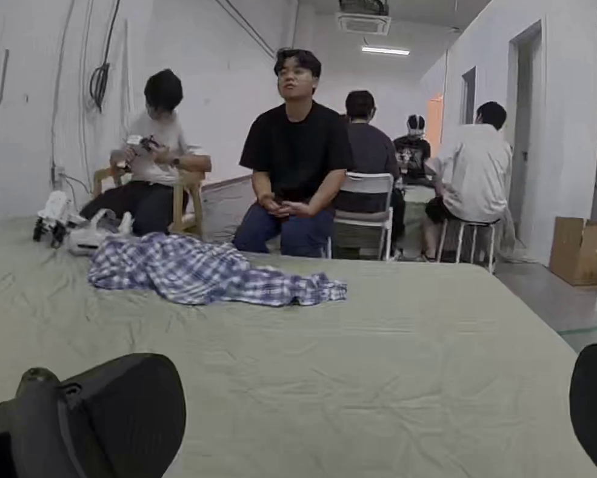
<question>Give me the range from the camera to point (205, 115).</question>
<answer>I'd say 210.6 in.</answer>
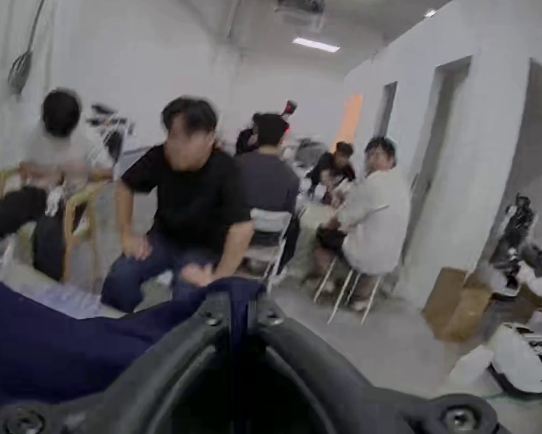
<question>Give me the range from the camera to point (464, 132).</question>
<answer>I'd say 92.4 in.</answer>
